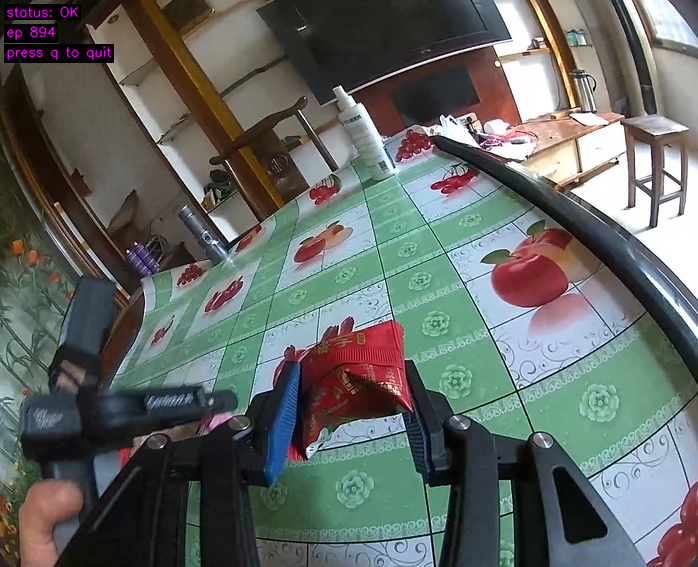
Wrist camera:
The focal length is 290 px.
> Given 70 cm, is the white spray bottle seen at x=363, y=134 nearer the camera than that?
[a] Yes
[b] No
a
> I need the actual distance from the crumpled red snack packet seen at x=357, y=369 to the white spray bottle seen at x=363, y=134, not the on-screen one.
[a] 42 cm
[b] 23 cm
a
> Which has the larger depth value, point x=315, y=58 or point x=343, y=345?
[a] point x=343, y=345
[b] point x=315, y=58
b
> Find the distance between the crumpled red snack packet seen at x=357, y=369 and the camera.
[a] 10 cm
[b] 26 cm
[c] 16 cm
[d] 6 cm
a
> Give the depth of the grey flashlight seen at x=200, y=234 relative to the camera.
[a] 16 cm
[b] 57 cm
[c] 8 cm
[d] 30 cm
b
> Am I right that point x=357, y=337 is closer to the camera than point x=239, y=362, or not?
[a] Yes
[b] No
a
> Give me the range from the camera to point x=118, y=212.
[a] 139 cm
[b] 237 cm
a
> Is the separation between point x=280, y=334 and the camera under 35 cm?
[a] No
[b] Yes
b
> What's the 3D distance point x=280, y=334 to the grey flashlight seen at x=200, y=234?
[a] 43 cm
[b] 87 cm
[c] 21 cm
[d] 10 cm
a
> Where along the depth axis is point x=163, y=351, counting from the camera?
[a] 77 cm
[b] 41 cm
b
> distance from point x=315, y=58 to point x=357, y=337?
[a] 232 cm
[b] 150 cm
b
